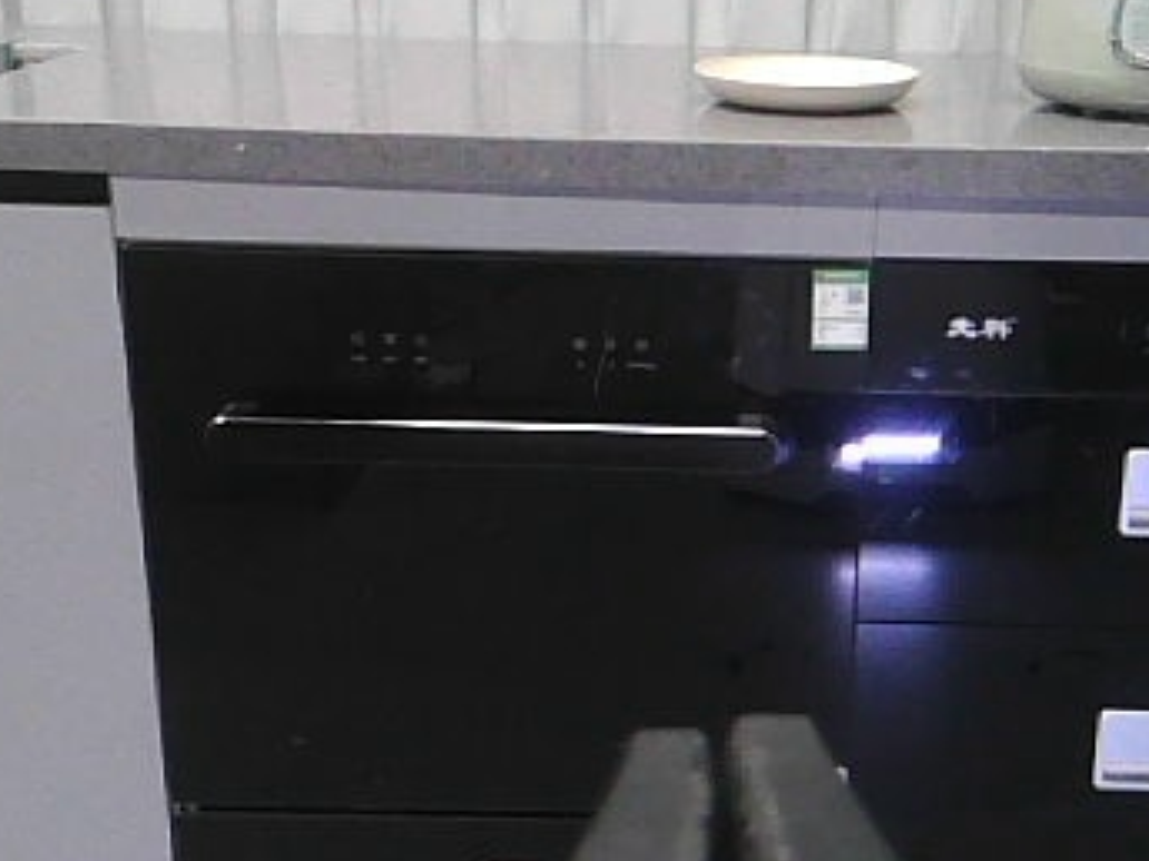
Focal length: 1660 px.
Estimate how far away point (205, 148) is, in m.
1.24
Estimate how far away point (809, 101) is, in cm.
133.6
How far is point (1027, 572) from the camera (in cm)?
134.1
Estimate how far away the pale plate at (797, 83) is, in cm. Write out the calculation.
Physical span: about 16.7 cm
Edges: (706, 83), (910, 83)
Apparent span = 910 - 706 = 204 px
Depth = focal length * physical span / apparent span = 1660 * 16.7 / 204 = 135.9 cm
